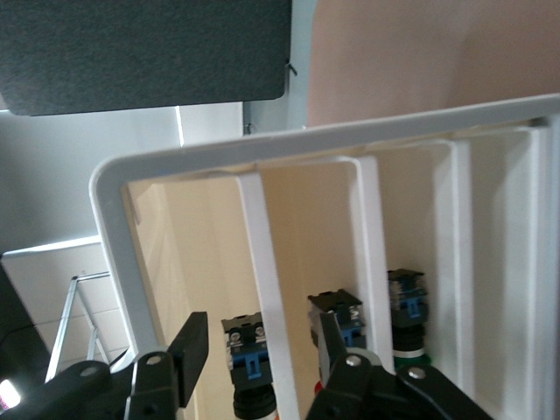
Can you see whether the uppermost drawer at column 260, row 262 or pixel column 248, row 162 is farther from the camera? The uppermost drawer at column 260, row 262, it's more distant.
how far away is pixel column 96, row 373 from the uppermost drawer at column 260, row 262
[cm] Roughly 10 cm.
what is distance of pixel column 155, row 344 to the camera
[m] Somewhere near 0.17 m.
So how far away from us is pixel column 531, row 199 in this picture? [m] It's roughly 0.24 m from the lens.
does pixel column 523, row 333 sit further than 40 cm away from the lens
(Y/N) N
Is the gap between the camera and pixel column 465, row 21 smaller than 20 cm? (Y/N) N
